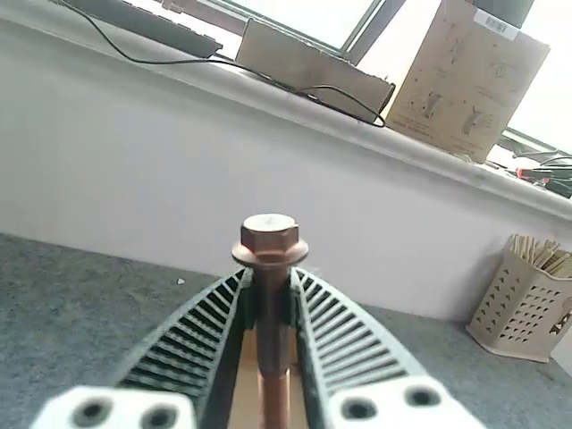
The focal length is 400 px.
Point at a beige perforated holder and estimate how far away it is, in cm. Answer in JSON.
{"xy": [523, 315], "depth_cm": 60.5}
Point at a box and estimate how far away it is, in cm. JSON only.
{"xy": [475, 66], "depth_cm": 51.9}
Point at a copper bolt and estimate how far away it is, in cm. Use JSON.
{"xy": [271, 246], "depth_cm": 11.5}
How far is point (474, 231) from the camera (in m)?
0.607
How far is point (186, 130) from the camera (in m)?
0.472
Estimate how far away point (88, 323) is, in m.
0.381
